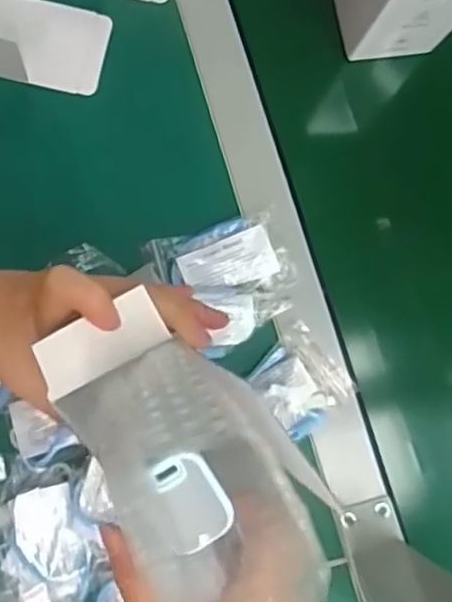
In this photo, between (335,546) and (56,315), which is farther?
(335,546)

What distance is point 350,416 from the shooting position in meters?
0.521

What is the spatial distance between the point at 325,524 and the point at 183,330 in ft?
0.806

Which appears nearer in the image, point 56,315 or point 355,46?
point 56,315

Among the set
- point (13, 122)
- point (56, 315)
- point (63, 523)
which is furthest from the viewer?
point (13, 122)

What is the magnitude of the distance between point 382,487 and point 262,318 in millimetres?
144

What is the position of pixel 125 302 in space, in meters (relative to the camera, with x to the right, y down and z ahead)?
(-0.047, 0.000, 0.312)

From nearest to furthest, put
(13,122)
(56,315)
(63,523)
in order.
(56,315) → (63,523) → (13,122)

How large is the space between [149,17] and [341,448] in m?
0.368

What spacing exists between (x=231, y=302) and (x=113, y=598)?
0.213 metres

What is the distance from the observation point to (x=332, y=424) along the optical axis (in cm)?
52.1

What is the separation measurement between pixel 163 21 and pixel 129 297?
1.036 feet

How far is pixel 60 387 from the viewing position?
1.052 ft

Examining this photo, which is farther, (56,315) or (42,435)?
(42,435)

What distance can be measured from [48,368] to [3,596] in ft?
0.788

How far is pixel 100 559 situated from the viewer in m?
0.471

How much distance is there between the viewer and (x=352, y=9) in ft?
1.688

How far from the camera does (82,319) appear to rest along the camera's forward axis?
0.311 metres

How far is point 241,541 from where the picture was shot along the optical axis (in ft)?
0.957

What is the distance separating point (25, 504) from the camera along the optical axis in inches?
17.98

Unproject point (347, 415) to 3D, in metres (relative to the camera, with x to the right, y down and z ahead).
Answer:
(0.086, 0.080, 0.521)

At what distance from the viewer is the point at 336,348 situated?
51.7cm

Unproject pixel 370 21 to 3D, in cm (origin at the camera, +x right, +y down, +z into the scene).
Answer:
(10.8, -21.0, 49.4)
